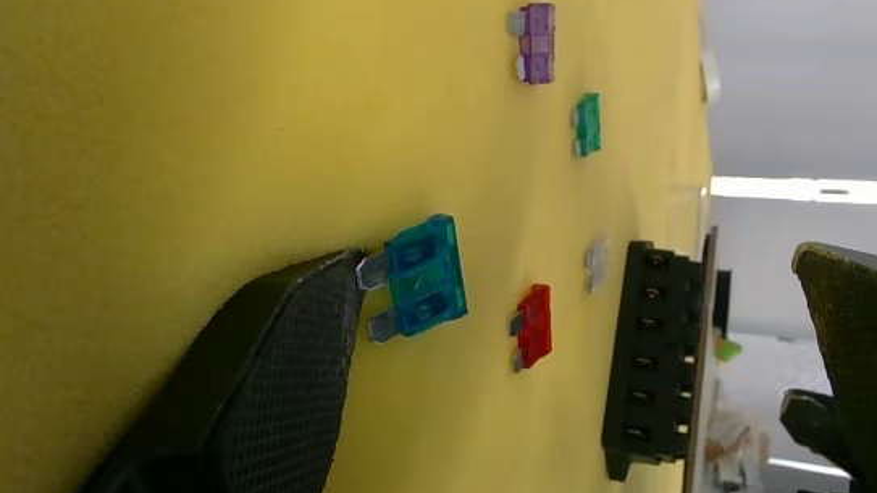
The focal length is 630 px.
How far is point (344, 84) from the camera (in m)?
0.09
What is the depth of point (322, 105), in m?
0.08
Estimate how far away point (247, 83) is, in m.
0.07
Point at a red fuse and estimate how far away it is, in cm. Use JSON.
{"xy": [533, 319], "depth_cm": 15.2}
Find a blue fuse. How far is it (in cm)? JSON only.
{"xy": [417, 262], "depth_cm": 9.8}
